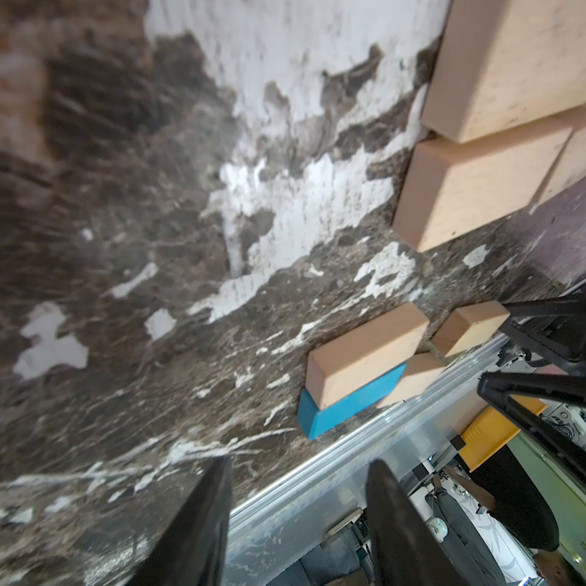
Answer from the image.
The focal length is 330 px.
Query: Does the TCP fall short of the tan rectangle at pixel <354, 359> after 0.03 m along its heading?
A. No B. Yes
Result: B.
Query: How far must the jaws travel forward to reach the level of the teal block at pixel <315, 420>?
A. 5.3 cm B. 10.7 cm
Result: A.
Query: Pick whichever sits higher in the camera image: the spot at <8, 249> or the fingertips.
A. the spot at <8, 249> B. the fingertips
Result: A.
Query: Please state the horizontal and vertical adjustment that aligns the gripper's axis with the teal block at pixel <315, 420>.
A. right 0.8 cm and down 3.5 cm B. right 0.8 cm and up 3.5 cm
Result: A.
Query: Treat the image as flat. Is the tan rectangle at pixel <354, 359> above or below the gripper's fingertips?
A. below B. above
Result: B.
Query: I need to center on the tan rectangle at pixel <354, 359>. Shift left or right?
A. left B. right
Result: B.
